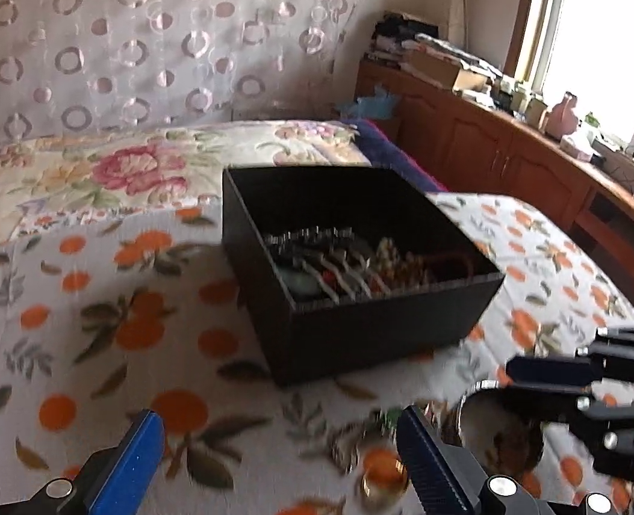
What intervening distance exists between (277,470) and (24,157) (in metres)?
1.21

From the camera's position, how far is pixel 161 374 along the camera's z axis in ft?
0.54

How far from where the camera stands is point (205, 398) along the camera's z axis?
0.520 feet

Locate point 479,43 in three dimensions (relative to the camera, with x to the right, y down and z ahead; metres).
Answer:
(0.934, -1.245, 1.708)

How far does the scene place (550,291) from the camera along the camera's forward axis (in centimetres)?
29.2

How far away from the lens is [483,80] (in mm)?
1538

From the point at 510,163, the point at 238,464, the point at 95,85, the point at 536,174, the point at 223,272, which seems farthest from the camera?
the point at 95,85

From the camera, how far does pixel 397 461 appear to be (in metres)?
0.15

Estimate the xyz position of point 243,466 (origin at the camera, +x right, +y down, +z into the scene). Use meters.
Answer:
(-0.030, 0.087, 0.135)

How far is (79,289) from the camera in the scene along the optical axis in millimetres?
197

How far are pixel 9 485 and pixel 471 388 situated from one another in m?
0.23

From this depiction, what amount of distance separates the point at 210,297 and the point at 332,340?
89 mm

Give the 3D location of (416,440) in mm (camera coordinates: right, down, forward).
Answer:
(30, 51, 93)

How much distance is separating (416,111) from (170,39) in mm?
1270

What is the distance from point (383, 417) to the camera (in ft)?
0.55

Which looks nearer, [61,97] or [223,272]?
[223,272]

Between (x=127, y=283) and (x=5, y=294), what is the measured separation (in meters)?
0.09

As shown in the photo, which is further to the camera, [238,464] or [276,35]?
[276,35]

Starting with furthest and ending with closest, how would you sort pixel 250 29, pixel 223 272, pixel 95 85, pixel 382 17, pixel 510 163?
pixel 382 17
pixel 250 29
pixel 95 85
pixel 510 163
pixel 223 272

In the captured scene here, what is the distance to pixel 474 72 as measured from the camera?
1.50m

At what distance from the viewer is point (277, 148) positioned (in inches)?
43.63

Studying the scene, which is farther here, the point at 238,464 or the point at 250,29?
the point at 250,29

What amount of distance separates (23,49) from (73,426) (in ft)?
6.47
